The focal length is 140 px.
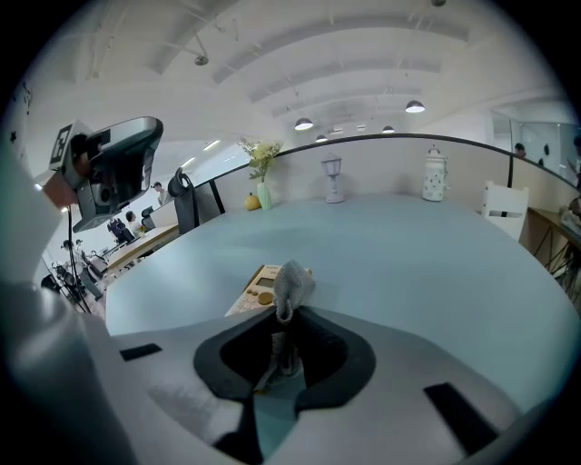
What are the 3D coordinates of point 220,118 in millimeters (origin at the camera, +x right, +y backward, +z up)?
(-1281, -1811, 2122)

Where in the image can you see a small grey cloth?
[292, 283]

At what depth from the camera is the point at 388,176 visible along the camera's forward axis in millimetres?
439

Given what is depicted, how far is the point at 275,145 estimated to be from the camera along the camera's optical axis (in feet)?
1.603

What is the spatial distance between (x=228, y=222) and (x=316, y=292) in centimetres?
53.1

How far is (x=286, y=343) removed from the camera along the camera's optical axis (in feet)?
0.309

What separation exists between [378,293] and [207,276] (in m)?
0.277

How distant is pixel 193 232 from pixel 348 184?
0.729 metres

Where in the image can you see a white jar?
[435, 176]

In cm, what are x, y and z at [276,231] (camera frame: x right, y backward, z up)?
(-4.0, -35.5, 1.5)

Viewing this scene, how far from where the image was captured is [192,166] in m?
3.402

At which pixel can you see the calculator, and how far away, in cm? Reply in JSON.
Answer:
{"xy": [257, 290], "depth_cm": 15.9}

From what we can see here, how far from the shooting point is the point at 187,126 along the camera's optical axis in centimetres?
141.3

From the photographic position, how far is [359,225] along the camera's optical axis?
0.288 metres

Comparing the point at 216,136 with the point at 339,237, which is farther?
the point at 216,136

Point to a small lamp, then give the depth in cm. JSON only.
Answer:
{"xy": [333, 178], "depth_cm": 45.7}

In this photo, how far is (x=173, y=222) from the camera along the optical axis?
110.1 centimetres

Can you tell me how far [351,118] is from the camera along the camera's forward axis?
290.8cm

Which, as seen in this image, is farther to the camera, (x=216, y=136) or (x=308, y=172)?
(x=216, y=136)

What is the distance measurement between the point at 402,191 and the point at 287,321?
2.003 ft

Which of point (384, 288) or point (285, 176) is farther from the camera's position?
point (285, 176)
